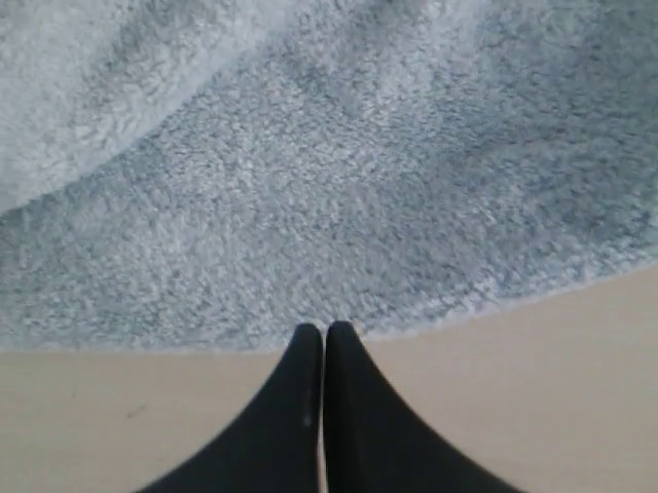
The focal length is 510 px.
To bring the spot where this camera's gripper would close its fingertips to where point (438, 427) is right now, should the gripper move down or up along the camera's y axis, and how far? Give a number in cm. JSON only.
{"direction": "down", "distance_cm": 4.4}

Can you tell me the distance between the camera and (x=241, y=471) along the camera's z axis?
63 mm

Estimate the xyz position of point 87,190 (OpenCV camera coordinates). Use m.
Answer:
(-0.090, -0.013, 0.191)

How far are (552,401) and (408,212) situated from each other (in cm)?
8.7

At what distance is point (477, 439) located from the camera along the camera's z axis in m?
0.191

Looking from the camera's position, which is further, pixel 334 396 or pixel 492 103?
pixel 492 103

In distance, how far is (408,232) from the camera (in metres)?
0.184

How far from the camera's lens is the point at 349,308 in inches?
7.37

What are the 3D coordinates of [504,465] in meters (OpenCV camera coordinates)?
(0.066, 0.090, 0.191)

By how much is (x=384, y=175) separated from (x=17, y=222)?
138mm

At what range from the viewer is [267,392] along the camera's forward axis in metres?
0.085

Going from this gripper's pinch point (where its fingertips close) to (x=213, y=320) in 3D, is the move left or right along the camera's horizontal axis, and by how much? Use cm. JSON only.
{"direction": "left", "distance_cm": 4.3}

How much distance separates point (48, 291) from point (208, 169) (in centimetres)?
7.8

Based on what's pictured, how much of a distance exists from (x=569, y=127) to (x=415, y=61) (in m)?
0.058

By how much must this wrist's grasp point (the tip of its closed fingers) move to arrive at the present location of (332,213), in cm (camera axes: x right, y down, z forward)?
(0.2, -3.6, 6.6)

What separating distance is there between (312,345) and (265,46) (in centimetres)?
11.9

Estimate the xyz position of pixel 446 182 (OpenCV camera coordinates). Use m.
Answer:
(0.043, -0.015, 0.183)

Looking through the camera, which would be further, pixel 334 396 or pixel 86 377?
pixel 86 377

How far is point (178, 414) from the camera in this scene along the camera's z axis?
19.9 cm

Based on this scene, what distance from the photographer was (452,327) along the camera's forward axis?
18.7cm

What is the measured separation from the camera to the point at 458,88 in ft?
0.592

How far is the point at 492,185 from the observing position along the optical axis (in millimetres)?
180

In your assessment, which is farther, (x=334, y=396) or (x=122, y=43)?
(x=122, y=43)

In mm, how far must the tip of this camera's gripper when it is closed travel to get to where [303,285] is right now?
70

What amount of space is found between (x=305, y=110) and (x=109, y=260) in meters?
0.094
